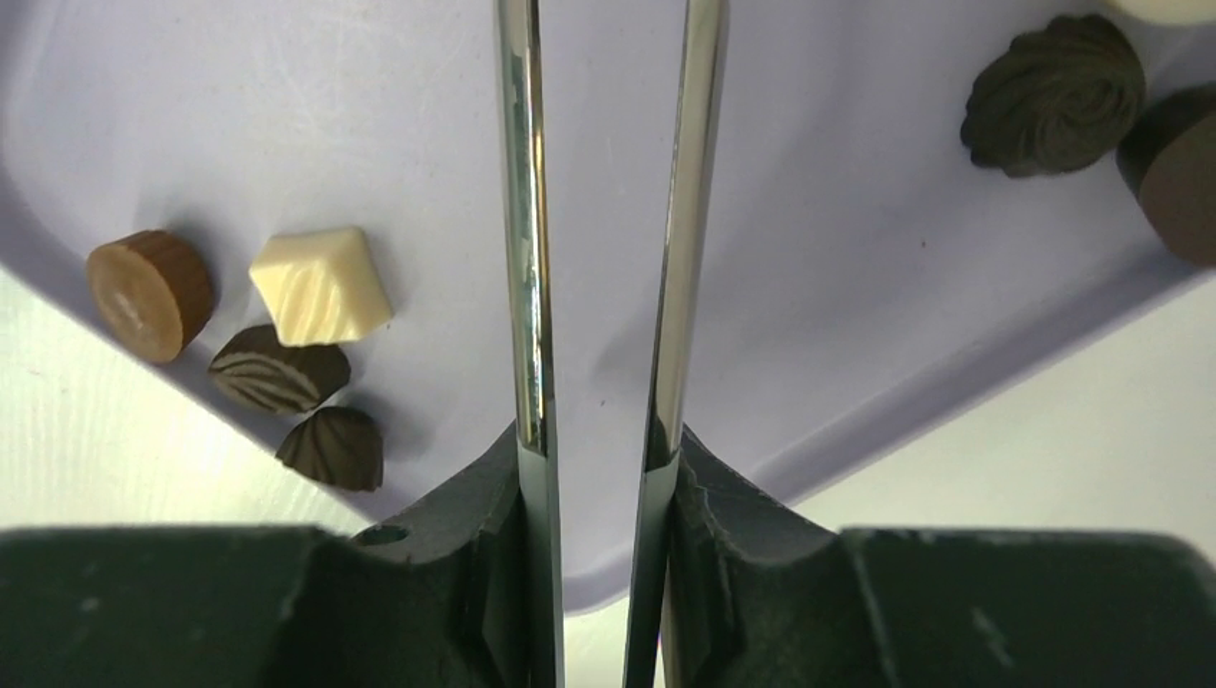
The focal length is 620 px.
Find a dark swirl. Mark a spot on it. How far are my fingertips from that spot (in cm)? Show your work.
Where the fingertips would meet: pixel (598, 416), depth ≈ 15.0 cm
Dark swirl: pixel (1057, 93), depth ≈ 10.9 cm
Forward = object depth - fingertip depth = 10.9 - 15.0 = -4.1 cm
Right of the fingertips ≈ 8.2 cm
Down from the fingertips ≈ -6.2 cm
Total distance = √(forward² + right² + down²) = √((-4.1)² + 8.2² + (-6.2)²) = 11.1 cm
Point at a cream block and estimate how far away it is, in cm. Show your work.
Position in the image: (314, 275)
Edge pixels: (267, 306), (375, 266)
Apparent size = √((375 - 267)² + (306 - 266)²) = 115 px
Actual size ≈ 2.8 cm
Depth = focal length × actual size / apparent size = 620 × 2.8 / 115 = 15.1 cm
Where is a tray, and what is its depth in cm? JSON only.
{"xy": [230, 121], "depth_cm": 14.7}
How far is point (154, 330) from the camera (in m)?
0.162
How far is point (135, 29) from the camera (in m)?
0.138
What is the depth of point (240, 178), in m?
0.154
